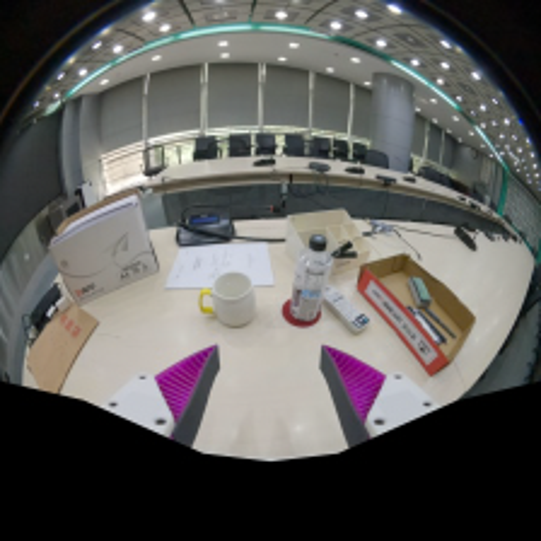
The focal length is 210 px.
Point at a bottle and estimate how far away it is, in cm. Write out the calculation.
Pixel: (315, 266)
Edge pixels: (294, 273), (327, 282)
Size in the image = sqrt((327 - 294)^2 + (282 - 273)^2) = 34 px
Real size ≈ 6.2 cm
Depth = focal length * real size / size in the image = 210 * 6.2 / 34 = 38.3 cm
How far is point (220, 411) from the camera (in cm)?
28.7
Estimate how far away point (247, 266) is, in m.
0.597
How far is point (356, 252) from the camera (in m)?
0.513
